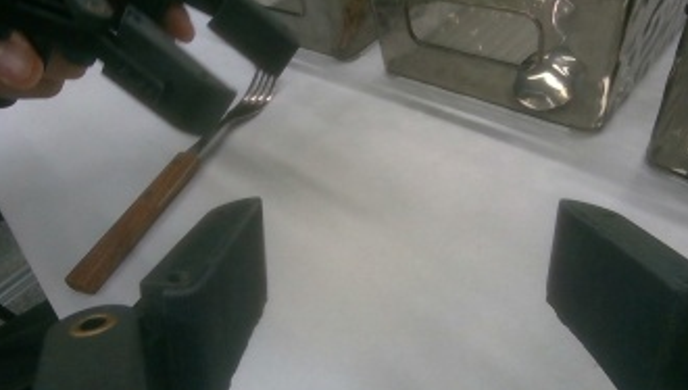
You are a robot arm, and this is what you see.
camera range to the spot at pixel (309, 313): 0.199 m
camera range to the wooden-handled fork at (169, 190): 0.268 m
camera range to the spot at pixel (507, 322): 0.176 m
